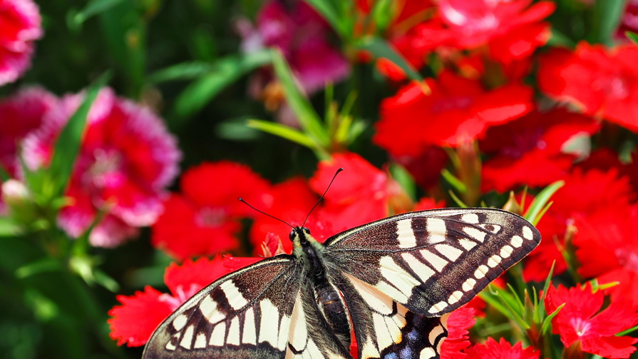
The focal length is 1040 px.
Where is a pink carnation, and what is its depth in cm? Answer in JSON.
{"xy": [110, 166], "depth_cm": 24.4}
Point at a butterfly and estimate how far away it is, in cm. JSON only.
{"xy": [339, 310], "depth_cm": 17.1}
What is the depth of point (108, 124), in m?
0.24
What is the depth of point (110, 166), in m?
0.24
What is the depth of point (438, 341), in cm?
15.9
